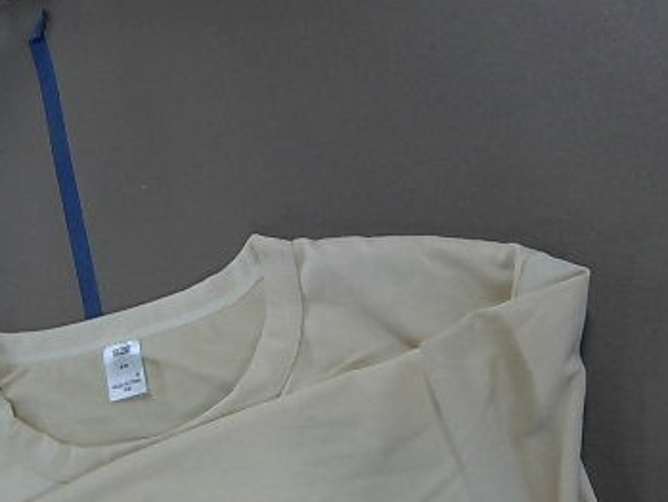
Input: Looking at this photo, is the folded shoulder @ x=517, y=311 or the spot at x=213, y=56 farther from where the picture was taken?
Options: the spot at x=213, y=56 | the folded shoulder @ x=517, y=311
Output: the spot at x=213, y=56
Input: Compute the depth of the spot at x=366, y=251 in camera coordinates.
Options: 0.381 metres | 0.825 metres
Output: 0.381 metres
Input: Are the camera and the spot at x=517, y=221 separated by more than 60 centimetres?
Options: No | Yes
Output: No
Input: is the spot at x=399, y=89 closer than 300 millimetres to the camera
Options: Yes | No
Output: No
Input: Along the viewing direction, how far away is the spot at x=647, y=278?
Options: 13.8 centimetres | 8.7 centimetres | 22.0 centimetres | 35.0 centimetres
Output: 35.0 centimetres
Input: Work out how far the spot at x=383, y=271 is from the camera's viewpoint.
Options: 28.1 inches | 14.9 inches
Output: 14.9 inches
